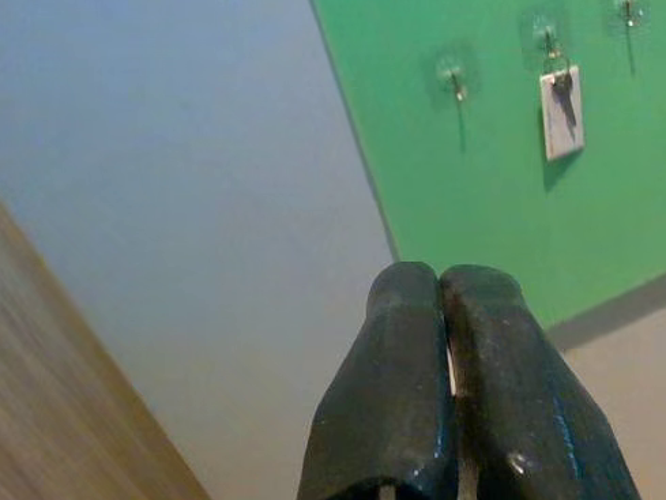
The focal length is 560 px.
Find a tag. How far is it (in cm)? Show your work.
Pixel: (560, 86)
Endpoints: (558, 71), (565, 154)
Size in the image = √((565 - 558)² + (154 - 71)²) = 83 px
True size ≈ 8.0 cm
Depth = focal length · true size / size in the image = 560 · 8.0 / 83 = 54.0 cm
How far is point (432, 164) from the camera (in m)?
0.529
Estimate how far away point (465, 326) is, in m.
0.077
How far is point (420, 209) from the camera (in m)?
0.544
